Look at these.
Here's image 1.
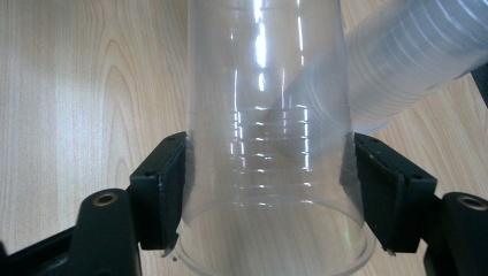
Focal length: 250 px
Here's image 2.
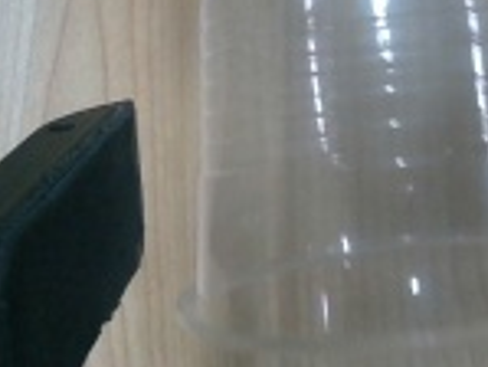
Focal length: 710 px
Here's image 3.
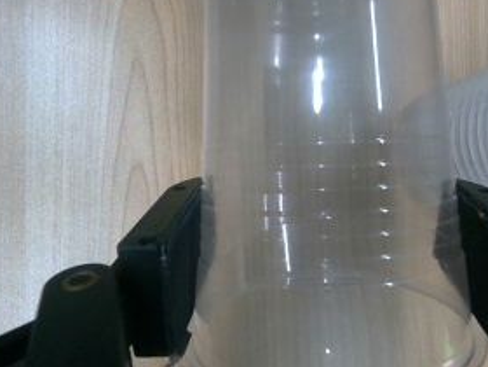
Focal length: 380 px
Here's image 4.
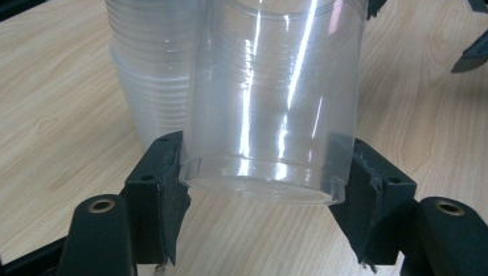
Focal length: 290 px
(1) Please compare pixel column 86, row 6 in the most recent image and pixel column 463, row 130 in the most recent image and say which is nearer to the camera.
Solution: pixel column 463, row 130 in the most recent image
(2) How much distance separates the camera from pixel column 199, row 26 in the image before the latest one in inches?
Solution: 7.6
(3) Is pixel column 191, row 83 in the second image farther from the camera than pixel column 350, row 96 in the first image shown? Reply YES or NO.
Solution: YES
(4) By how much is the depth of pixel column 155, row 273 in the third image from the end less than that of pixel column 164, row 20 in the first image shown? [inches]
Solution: 2.2
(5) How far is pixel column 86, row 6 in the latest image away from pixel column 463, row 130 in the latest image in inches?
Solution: 18.0
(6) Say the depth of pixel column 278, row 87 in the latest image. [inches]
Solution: 3.1
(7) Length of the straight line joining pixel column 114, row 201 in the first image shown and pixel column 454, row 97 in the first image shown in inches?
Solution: 17.0
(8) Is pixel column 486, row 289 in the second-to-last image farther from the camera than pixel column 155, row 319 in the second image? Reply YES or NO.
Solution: NO
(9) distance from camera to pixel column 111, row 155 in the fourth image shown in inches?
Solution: 8.9
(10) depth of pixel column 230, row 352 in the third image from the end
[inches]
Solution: 8.0
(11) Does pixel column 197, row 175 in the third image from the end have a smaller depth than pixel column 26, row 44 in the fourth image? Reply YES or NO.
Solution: YES
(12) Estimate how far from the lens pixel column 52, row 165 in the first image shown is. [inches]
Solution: 7.6
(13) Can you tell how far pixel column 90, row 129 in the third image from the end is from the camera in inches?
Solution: 3.6
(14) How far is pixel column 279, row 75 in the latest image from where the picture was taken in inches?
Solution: 3.1
